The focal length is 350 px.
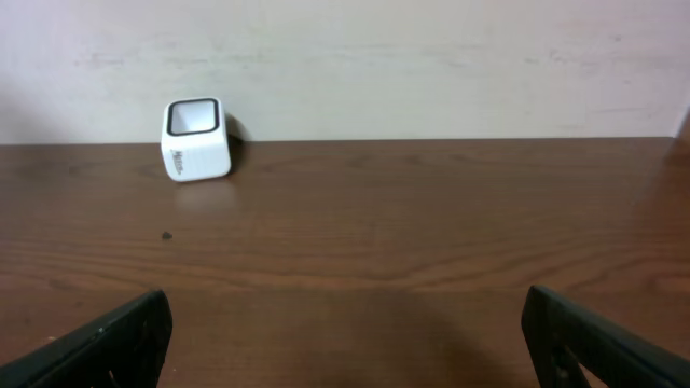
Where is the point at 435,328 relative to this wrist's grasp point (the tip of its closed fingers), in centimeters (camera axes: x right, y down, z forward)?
(7.5, 7.5, 18.7)

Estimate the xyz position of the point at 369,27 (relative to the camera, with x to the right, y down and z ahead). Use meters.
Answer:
(0.041, -0.249, 0.526)

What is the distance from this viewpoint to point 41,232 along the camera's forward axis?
0.408 m

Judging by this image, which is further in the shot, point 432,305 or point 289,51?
point 289,51

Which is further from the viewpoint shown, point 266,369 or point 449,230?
point 449,230

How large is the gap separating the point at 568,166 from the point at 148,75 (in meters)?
0.673

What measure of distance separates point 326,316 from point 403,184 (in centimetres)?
23.8

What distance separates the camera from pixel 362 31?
52.9cm

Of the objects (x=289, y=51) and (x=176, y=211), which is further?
(x=289, y=51)

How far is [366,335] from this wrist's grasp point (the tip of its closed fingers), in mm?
201

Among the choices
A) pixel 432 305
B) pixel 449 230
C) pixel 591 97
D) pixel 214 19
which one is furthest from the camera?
pixel 591 97

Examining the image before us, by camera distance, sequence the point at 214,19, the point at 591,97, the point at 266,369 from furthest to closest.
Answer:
the point at 591,97
the point at 214,19
the point at 266,369

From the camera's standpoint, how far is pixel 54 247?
38.4 cm

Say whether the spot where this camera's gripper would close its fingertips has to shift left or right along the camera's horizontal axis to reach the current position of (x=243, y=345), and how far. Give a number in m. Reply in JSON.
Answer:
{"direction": "left", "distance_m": 0.078}

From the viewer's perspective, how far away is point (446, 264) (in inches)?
13.53

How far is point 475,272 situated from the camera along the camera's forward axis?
0.334 metres

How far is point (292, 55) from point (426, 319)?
1.439ft

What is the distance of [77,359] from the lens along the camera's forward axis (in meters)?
0.064

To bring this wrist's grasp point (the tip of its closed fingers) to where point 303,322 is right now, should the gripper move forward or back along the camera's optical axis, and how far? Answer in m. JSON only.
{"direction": "forward", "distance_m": 0.195}

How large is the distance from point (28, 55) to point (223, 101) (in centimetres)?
31.5

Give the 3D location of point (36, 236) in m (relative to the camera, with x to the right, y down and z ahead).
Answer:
(-0.355, 0.051, 0.402)

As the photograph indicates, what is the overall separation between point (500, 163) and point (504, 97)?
0.126 metres

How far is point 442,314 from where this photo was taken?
293 millimetres

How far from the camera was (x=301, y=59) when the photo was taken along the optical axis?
552 mm

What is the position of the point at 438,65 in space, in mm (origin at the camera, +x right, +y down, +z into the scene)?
(152, -201, 551)

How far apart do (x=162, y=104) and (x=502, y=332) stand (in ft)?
1.965

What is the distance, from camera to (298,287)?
32.5 cm
